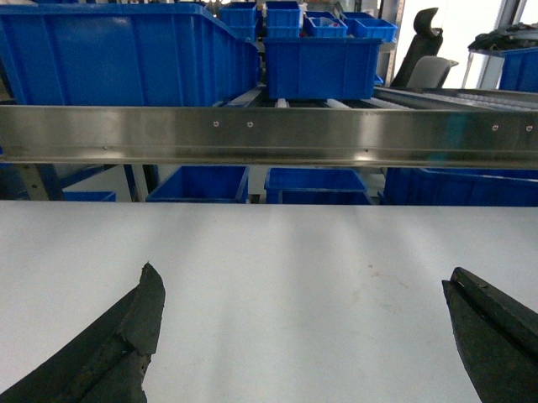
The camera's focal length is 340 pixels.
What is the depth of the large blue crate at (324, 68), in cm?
96.1
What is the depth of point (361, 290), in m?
0.453
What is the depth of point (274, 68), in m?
0.974
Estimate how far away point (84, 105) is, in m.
0.571
